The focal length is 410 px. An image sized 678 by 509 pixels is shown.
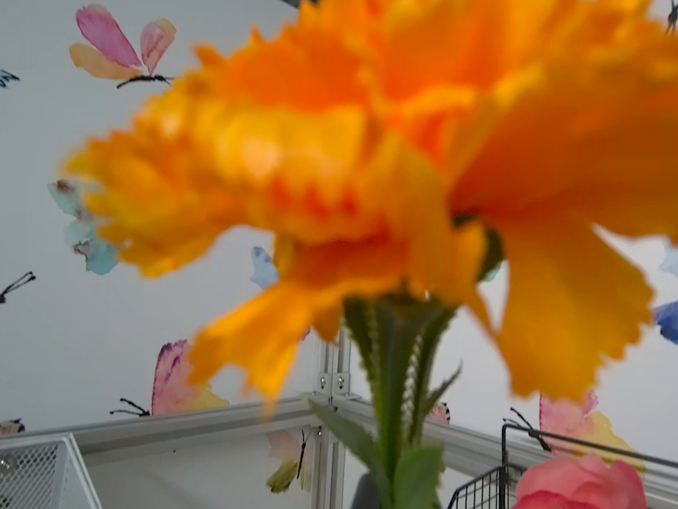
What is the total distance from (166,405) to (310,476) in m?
0.22

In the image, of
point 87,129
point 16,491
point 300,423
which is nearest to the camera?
point 16,491

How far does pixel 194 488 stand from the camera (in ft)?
1.62

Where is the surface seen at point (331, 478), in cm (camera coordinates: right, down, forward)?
(-0.7, 29.0, 57.2)

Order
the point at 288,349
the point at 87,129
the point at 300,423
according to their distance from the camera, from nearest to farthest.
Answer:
the point at 288,349 < the point at 87,129 < the point at 300,423

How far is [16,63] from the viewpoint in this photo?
43.1cm

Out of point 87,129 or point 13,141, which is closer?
point 13,141

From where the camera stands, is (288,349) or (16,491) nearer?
(288,349)

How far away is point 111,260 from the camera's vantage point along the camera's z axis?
0.46 metres

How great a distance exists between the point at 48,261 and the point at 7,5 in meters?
0.23

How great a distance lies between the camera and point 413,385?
0.08 m

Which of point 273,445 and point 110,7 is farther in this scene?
point 273,445

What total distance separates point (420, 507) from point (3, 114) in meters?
0.50

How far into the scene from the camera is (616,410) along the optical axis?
0.33 meters

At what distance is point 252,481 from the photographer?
531 mm

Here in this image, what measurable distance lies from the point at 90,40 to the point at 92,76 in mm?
35

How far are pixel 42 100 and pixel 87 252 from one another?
5.58 inches

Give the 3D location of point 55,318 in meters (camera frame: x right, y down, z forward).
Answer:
(-0.272, 0.059, 0.433)

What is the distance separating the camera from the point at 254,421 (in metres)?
0.51

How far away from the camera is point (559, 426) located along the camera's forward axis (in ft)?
1.21

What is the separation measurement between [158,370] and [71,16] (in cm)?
35.3

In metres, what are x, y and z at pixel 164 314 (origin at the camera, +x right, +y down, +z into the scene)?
(-0.193, 0.064, 0.488)

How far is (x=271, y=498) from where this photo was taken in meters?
0.54
